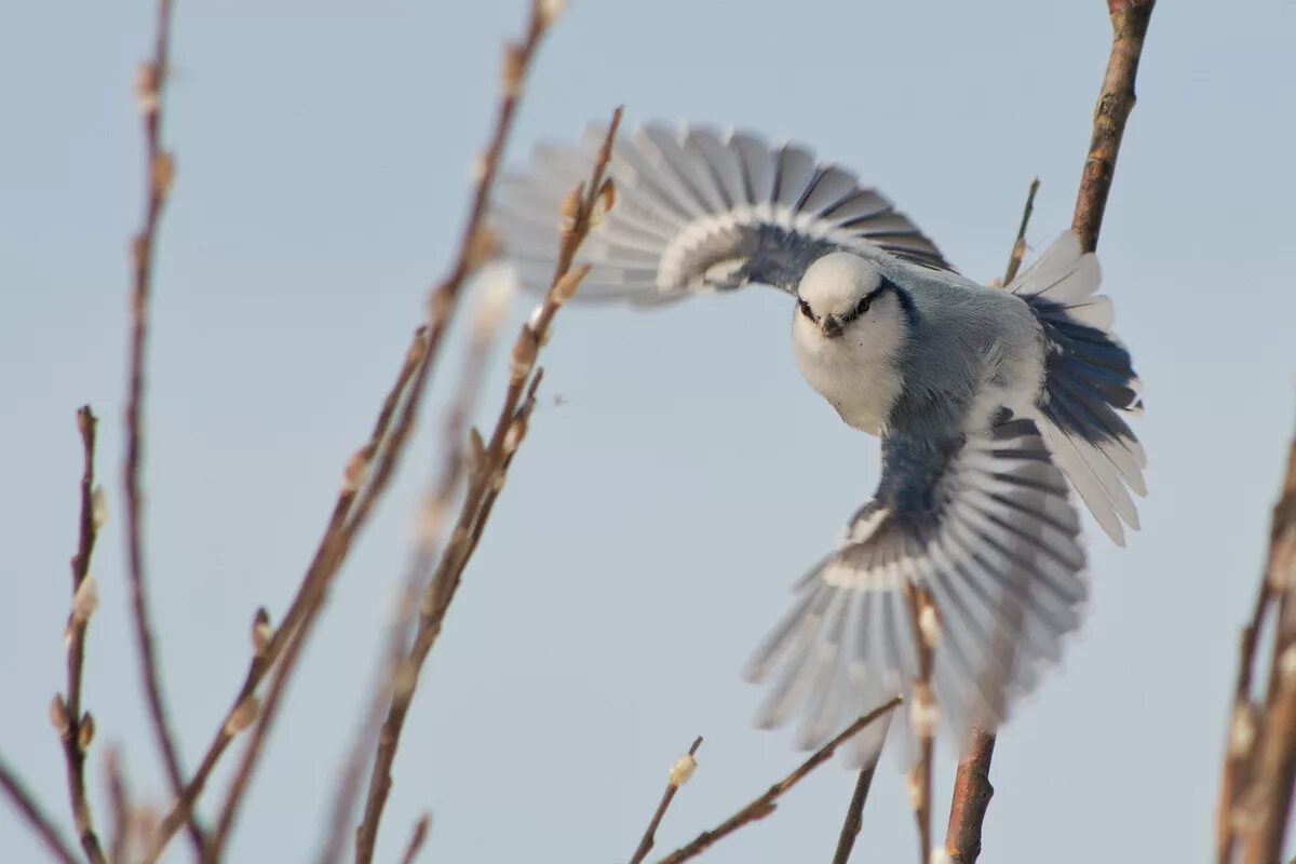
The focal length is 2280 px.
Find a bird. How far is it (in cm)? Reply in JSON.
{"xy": [901, 387], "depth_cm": 42.8}
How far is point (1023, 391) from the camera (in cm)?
44.0
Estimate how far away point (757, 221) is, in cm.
49.6
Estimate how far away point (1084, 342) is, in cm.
46.0
